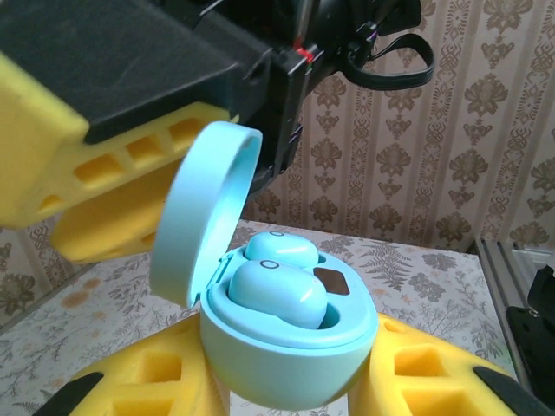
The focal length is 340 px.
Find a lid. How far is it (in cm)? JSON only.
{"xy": [209, 192], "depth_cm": 5.7}
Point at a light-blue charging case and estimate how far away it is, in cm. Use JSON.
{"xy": [282, 366], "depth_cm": 5.8}
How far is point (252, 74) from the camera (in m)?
0.08
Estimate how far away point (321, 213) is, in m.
0.80
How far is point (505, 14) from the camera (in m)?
0.54
